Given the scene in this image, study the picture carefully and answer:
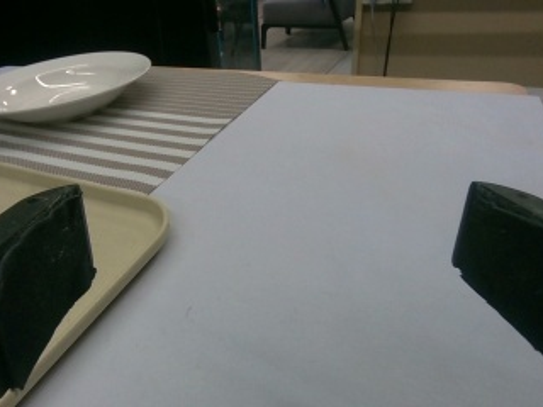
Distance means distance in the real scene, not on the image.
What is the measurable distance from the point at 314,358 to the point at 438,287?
0.238ft

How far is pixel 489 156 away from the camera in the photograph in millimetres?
282

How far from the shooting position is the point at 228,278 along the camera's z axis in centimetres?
19.6

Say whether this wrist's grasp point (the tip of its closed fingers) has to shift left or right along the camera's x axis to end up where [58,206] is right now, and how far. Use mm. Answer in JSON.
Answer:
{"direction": "left", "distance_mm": 45}

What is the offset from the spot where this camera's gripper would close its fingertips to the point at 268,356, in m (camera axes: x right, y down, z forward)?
(-0.002, 0.059, 0.045)

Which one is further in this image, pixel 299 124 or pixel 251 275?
pixel 299 124

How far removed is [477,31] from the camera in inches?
50.66

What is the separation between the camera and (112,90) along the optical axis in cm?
37.0

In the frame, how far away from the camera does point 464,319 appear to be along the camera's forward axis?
168 mm

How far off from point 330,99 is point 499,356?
30.0 centimetres

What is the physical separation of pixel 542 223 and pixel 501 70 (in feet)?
5.05

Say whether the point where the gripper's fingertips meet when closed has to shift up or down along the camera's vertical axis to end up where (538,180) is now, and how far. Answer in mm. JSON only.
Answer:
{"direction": "up", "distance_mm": 22}

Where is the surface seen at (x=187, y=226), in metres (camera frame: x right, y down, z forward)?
(-0.054, 0.015, 0.234)

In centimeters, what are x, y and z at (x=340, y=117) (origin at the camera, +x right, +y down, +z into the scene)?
(6.5, -8.2, 35.7)

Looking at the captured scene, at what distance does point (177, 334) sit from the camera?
0.17m

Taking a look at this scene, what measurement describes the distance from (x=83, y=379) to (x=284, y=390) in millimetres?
85

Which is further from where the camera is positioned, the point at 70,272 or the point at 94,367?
the point at 94,367

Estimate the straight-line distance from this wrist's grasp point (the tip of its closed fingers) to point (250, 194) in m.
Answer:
0.15

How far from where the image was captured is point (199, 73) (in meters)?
0.51

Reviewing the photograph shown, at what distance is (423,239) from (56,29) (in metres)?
1.20

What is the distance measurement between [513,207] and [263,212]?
0.17 m

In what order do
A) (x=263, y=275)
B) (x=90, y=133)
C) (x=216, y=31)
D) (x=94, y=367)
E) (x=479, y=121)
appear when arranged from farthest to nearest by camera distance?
(x=216, y=31)
(x=90, y=133)
(x=479, y=121)
(x=263, y=275)
(x=94, y=367)

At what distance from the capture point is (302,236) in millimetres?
221

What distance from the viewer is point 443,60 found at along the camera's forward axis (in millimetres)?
1364

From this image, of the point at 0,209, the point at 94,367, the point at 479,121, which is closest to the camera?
the point at 94,367

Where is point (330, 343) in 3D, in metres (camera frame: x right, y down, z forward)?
(0.025, 0.061, 0.161)

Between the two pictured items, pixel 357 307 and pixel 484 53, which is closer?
pixel 357 307
